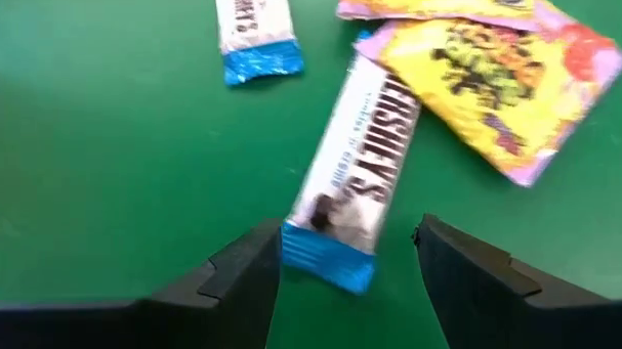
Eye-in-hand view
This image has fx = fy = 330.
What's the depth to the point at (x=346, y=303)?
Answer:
I'd say 11.3 centimetres.
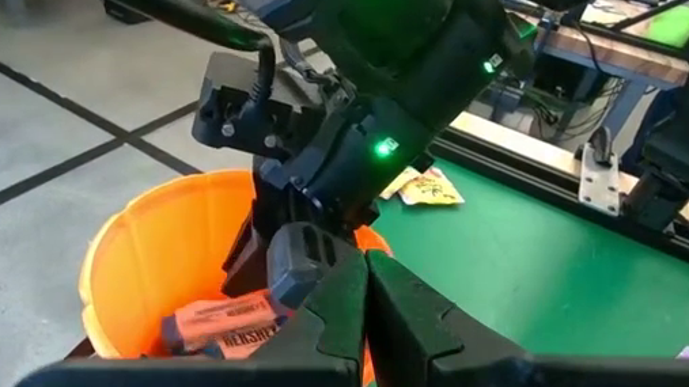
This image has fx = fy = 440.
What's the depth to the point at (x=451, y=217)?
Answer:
I'd say 54.0 centimetres.
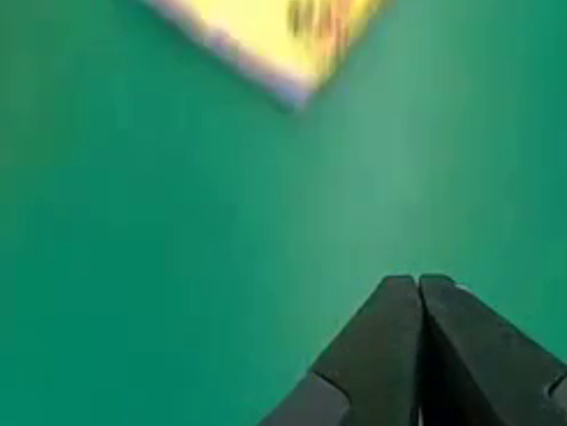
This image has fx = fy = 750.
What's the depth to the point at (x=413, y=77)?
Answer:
I'd say 27.2 centimetres.
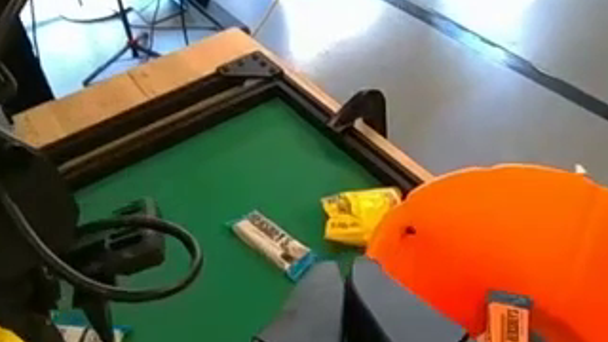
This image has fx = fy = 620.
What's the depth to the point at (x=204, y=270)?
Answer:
I'd say 53.6 centimetres.
